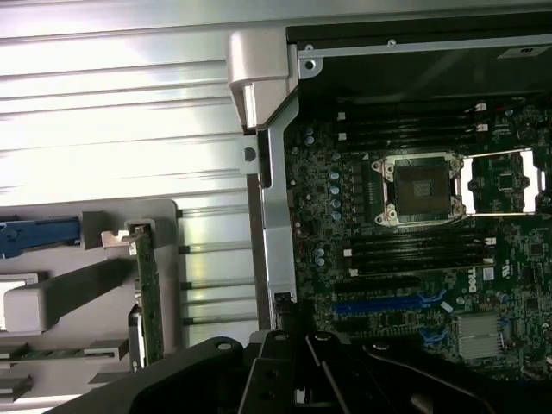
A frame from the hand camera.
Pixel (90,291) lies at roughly 29.7 centimeters from the camera.
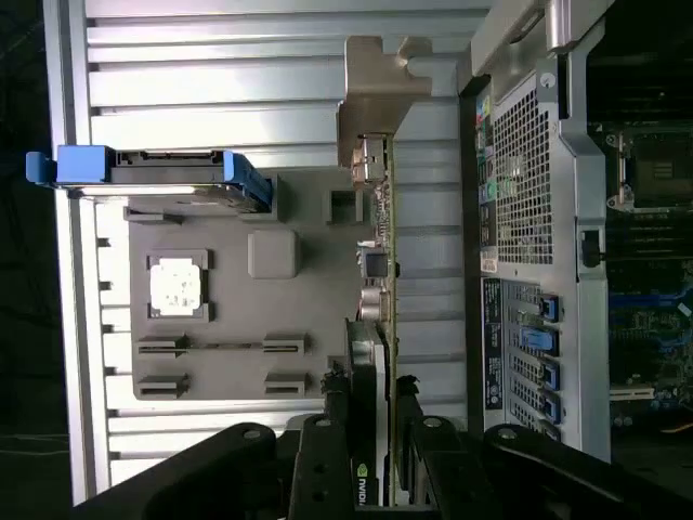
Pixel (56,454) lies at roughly 125.3 centimeters from the camera.
